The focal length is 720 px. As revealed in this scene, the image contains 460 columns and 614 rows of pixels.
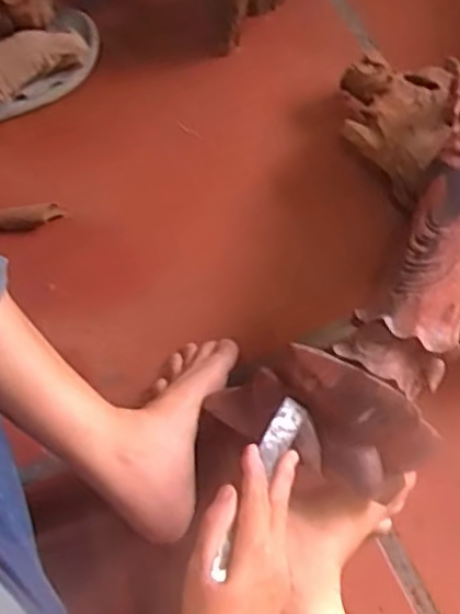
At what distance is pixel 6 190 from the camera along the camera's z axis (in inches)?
31.64

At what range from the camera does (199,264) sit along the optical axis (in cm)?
78.8

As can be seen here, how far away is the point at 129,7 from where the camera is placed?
88.1cm

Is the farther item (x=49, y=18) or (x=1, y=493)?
(x=49, y=18)

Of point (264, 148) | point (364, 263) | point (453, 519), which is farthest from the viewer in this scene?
point (264, 148)

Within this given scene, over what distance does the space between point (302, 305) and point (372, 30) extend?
1.370ft

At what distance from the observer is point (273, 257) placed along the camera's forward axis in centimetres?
78.1

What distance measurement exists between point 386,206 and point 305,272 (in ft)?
0.37

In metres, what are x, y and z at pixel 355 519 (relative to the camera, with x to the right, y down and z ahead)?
(0.107, 0.180, 0.604)

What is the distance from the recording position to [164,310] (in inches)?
30.22

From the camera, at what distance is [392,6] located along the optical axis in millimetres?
933

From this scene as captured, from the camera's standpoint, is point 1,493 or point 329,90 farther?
point 329,90

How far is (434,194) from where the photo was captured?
2.003 feet

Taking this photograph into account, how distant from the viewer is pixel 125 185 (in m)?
0.82

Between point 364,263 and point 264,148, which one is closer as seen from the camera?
point 364,263

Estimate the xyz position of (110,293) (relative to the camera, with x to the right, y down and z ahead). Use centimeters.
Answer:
(-12.7, -1.5, 77.3)

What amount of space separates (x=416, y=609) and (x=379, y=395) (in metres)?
0.22

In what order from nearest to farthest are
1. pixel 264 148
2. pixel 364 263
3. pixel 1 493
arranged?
pixel 1 493 < pixel 364 263 < pixel 264 148

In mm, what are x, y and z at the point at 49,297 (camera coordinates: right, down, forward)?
(-188, -10, 761)

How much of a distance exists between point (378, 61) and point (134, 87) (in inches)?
11.37

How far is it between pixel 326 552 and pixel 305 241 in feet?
1.10

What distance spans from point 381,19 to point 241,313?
0.45m

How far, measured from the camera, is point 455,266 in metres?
0.59
